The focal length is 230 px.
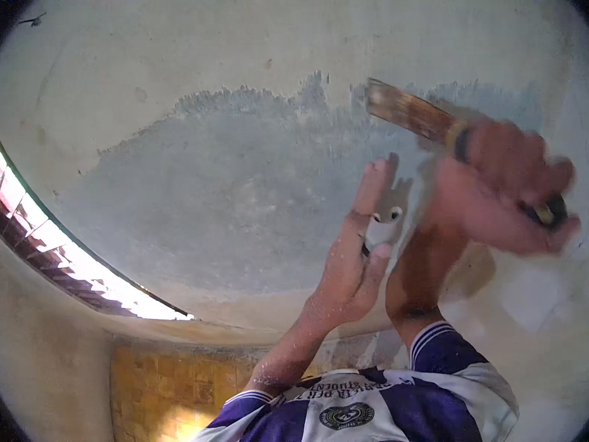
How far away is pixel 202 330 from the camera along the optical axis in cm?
85.9

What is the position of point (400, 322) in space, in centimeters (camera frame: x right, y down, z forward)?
(16.9, 16.4, 30.8)

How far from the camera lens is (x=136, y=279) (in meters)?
0.461

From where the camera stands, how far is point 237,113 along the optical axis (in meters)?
0.196

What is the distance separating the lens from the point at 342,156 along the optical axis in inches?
9.74

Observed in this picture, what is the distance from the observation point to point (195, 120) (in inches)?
7.64

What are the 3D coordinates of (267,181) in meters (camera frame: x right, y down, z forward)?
(-0.033, -0.048, 0.273)

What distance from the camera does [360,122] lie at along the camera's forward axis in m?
0.212

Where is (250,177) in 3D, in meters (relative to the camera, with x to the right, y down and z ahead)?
(-0.053, -0.051, 0.265)

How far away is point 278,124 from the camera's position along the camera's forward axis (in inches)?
8.30

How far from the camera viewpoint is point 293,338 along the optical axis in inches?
11.36

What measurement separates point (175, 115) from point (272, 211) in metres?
0.183

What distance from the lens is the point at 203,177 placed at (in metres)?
0.256
